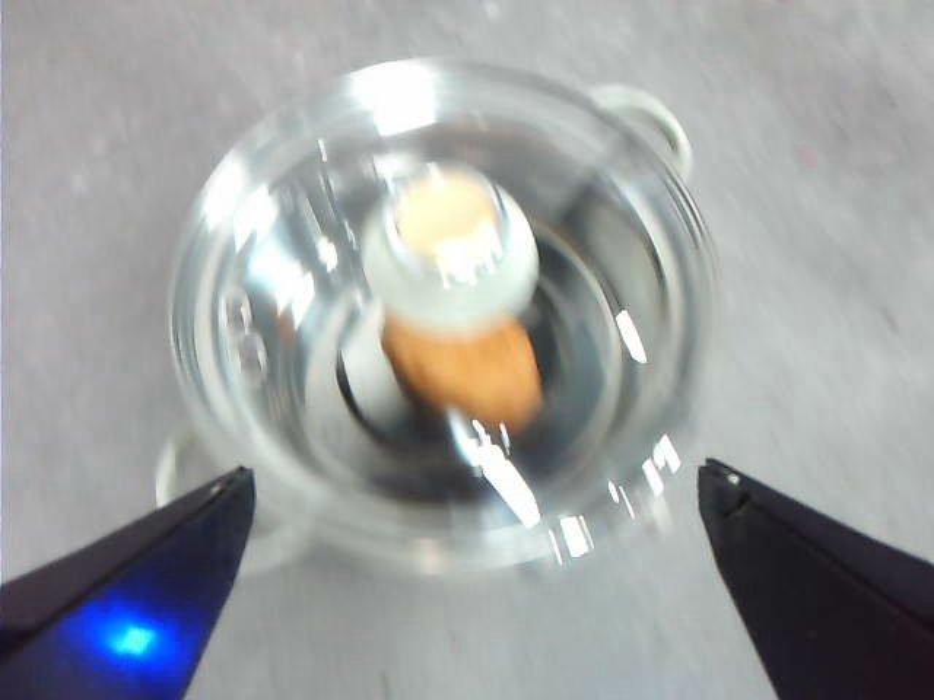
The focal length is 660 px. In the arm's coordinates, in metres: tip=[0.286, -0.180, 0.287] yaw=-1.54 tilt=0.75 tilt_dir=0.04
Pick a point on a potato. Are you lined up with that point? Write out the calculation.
Potato: pixel (464, 369)
Going straight down, the gripper lands at: (484, 556)
Offset right in the image ≈ -0.009 m
Offset up in the image ≈ 0.094 m
Image right, in the arm's axes = (cos(yaw), sin(yaw)) = (cos(-1.54), sin(-1.54)) = (0.031, -1.000)
Image up, in the arm's axes = (-sin(yaw), cos(yaw)) = (1.000, 0.031)
Move = offset right × image right + offset up × image up = -0.009 × (0.031, -1.000) + 0.094 × (1.000, 0.031) = (0.094, 0.012) m
Target = tip + move = (0.286, -0.180) + (0.094, 0.012) = (0.380, -0.168) m
Distance to move = √(0.094² + 0.012²) = 0.095 m
Lined up (within 0.02 m)? 0.095 ≥ 0.02, so no
